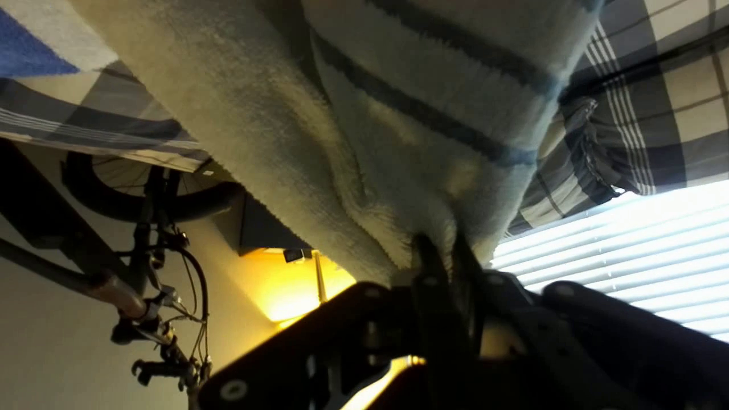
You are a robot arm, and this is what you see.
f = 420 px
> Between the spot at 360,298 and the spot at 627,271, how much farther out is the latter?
approx. 133.3 cm
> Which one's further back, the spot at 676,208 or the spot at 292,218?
the spot at 676,208
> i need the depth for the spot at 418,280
approx. 12.5 cm
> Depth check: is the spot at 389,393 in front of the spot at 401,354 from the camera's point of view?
yes
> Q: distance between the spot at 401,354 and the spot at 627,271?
approx. 160.6 cm
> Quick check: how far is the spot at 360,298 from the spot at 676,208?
approx. 161.1 cm
